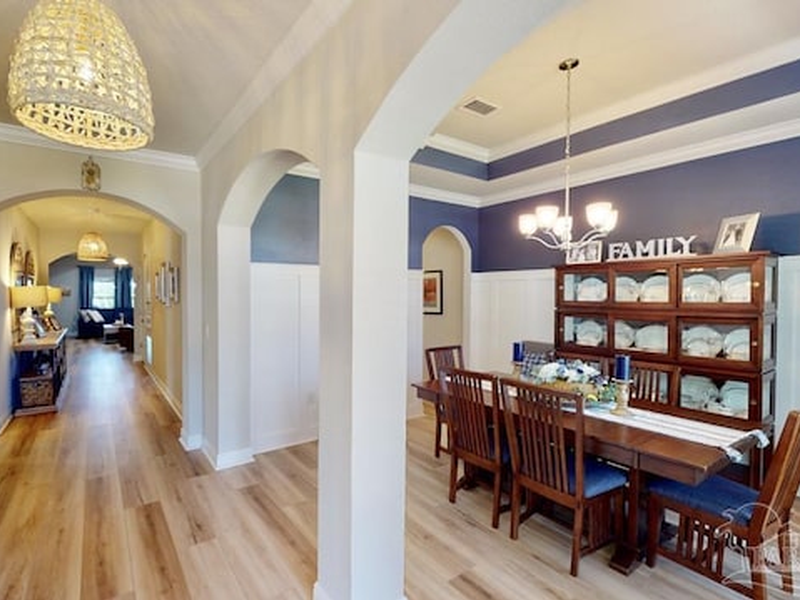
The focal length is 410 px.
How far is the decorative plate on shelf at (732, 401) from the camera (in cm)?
292.4
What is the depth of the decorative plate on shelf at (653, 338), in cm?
330.7
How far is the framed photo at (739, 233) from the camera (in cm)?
298.9
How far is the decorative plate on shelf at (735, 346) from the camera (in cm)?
288.9
